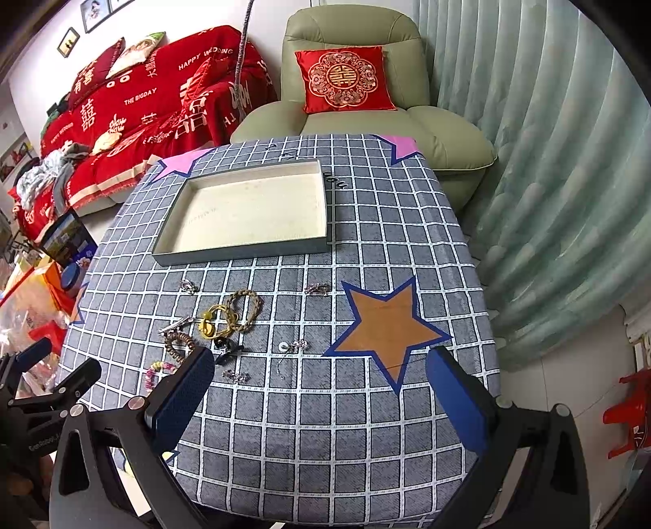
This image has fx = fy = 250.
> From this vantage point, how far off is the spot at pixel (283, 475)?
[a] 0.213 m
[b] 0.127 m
a
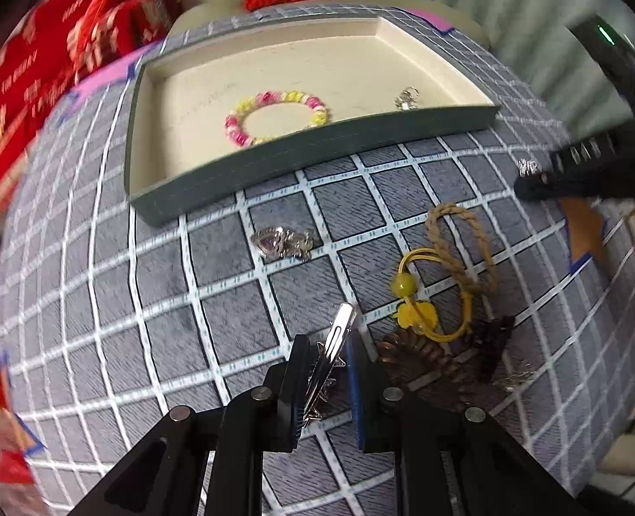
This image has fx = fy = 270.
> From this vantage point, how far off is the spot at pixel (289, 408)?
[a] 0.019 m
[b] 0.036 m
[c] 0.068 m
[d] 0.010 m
c
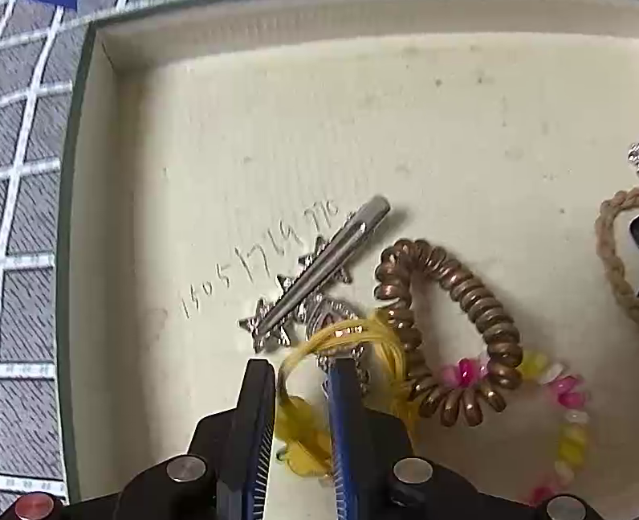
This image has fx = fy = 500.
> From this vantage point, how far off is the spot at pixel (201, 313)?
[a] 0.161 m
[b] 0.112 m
a
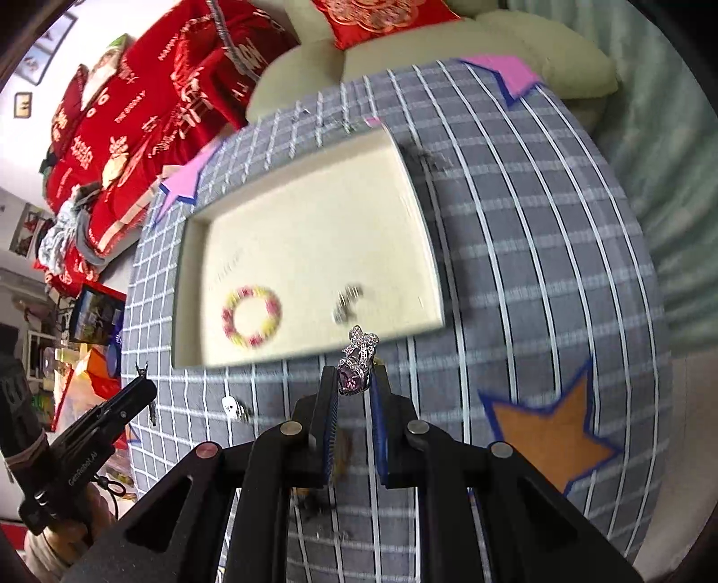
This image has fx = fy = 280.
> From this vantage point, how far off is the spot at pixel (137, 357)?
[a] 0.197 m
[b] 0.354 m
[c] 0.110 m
b
